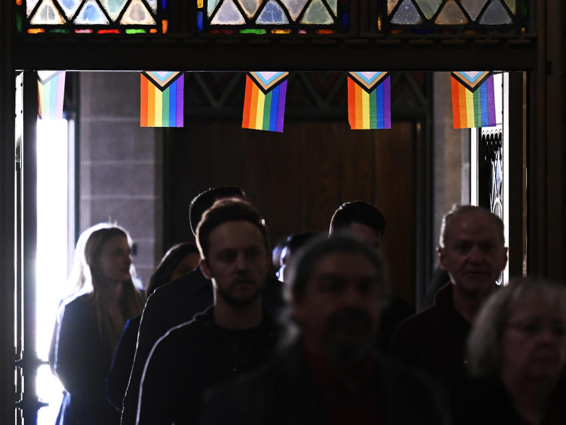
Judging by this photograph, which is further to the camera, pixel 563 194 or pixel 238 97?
pixel 238 97

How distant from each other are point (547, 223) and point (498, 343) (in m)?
3.85

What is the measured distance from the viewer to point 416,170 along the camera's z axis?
62.7 ft

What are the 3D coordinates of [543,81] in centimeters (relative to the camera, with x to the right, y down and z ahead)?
(125, -63, 922)

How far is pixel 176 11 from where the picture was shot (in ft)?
30.6

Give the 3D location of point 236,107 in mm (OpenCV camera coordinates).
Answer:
(-451, -1014, 18704)

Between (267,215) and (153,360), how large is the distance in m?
12.6

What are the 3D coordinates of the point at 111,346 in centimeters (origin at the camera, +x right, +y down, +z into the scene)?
(-96, 74, 1071)

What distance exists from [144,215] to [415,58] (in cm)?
899

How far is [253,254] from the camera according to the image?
6793 millimetres

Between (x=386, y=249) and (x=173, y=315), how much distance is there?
439 inches

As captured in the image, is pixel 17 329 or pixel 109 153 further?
pixel 109 153

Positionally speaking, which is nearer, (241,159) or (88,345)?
(88,345)

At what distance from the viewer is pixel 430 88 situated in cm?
1879

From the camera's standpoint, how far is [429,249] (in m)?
18.7

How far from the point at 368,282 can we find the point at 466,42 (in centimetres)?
488

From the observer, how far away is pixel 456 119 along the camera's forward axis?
10.3 metres

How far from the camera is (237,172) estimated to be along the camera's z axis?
62.5 ft

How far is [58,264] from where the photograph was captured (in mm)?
19287

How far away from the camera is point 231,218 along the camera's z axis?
6.95 meters

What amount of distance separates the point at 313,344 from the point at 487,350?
1.11 m
